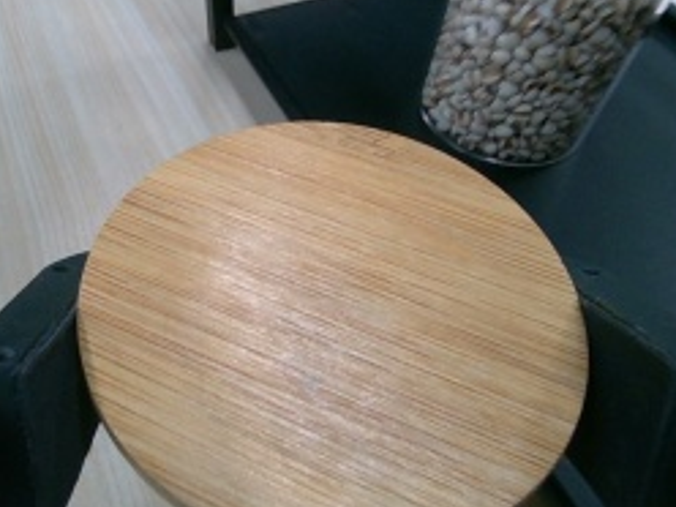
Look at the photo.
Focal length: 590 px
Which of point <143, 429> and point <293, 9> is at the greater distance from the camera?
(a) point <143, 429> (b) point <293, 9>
(b) point <293, 9>
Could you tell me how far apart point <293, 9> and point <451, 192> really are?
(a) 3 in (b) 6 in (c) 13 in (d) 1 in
(c) 13 in
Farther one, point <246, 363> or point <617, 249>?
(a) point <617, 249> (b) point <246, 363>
(a) point <617, 249>
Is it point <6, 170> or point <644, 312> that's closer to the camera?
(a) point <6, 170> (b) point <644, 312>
(b) point <644, 312>
